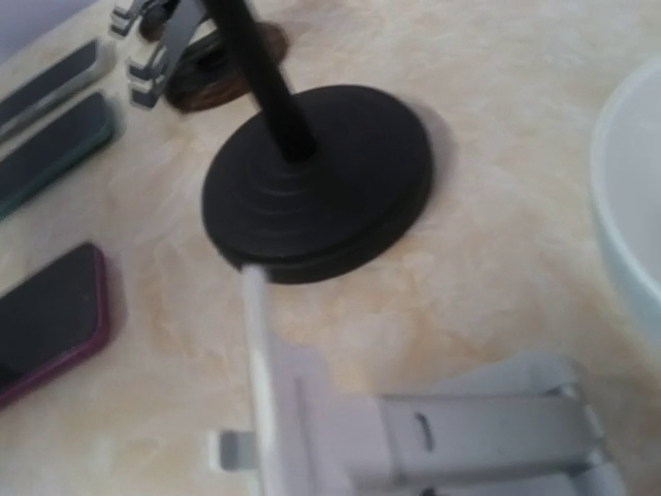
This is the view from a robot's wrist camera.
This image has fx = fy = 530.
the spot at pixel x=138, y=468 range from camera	19.1 centimeters
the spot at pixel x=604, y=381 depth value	15.5 centimeters
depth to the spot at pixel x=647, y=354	15.5 centimeters
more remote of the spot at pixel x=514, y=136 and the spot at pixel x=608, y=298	the spot at pixel x=514, y=136
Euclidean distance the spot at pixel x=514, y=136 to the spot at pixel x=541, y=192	3.6 centimeters
